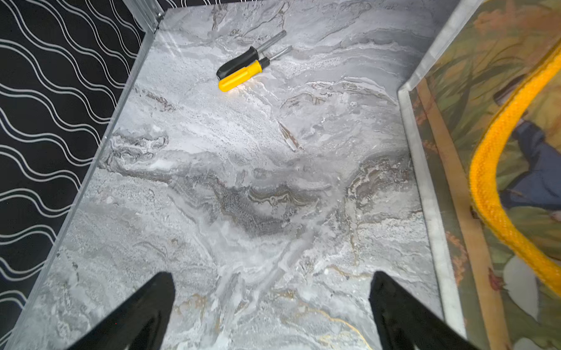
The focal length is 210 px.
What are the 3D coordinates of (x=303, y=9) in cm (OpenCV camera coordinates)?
(4.2, -29.2, 38.5)

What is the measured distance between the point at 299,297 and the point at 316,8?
441 mm

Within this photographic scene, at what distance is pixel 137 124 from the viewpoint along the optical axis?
33.6 centimetres

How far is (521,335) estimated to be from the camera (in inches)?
6.35

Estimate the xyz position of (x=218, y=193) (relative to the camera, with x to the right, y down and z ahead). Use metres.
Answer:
(-0.083, 0.023, 0.276)

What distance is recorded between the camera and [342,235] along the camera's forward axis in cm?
24.1

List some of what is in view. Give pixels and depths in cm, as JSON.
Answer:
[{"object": "yellow-handled screwdriver", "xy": [239, 76], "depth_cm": 32.7}]

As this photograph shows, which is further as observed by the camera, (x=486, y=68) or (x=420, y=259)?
(x=420, y=259)

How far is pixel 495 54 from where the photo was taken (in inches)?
6.69

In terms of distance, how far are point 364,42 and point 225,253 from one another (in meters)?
0.362

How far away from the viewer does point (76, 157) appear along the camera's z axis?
1.065 feet

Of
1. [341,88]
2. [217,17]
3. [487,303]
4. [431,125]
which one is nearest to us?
[487,303]

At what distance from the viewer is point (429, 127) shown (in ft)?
0.812

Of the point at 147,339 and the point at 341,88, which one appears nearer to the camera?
the point at 147,339

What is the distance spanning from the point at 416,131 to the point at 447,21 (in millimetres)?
107

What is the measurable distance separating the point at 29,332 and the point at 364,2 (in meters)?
0.656

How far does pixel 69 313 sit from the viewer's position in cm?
24.3

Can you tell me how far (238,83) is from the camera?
0.331 metres
